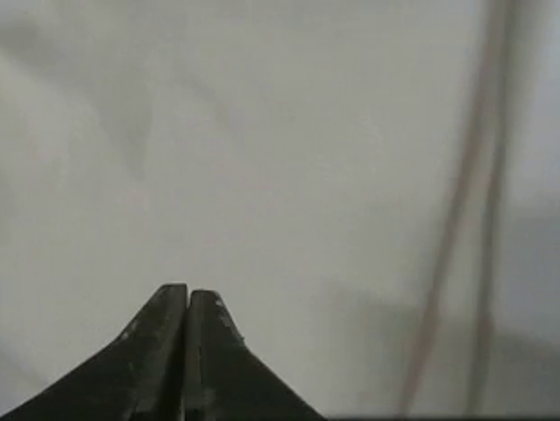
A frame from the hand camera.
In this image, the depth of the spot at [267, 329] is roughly 0.28 m.
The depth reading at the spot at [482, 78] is 0.22 m.
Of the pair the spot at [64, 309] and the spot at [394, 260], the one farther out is the spot at [64, 309].
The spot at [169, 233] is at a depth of 0.30 m.
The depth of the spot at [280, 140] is 0.26 m.
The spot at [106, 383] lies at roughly 0.09 m from the camera.
